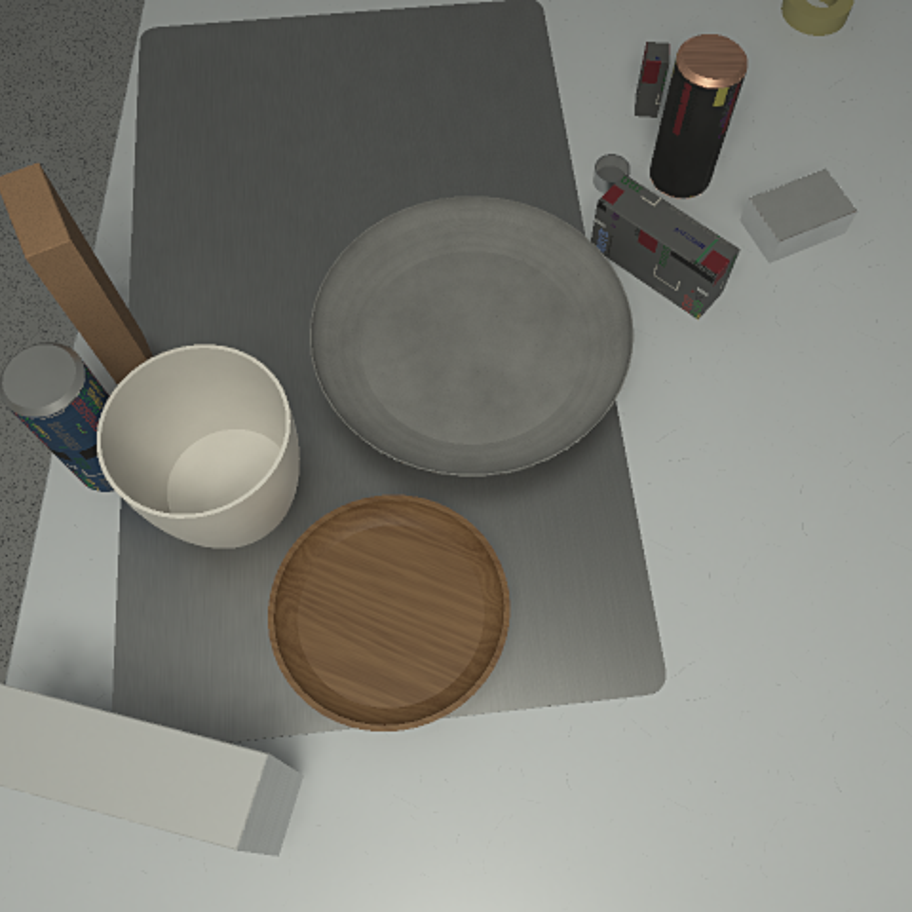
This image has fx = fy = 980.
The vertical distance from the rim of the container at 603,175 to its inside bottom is 1.2 centimetres.
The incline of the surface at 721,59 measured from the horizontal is 0°.
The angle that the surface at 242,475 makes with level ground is 0°.
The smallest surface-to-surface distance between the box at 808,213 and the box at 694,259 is 5.0 centimetres.
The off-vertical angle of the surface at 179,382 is 4°.
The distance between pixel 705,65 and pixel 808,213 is 15.3 centimetres.
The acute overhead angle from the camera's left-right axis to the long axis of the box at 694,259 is 41°.
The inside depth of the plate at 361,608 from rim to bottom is 1.5 centimetres.
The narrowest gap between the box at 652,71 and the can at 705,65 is 4.0 centimetres.
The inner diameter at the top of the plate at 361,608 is 15.7 centimetres.
